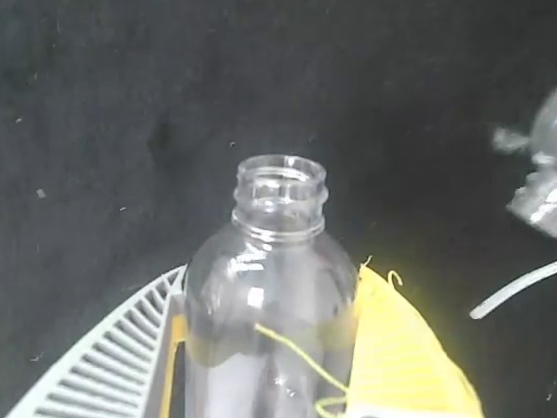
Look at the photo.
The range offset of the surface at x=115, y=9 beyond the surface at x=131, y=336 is 0.057 m.
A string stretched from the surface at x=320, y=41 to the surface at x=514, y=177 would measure 0.080 m.
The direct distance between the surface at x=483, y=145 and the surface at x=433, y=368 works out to 0.095 m.
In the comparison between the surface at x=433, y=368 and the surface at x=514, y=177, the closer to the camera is the surface at x=433, y=368.
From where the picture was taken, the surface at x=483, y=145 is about 0.160 m away.
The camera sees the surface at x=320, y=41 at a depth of 0.154 m.
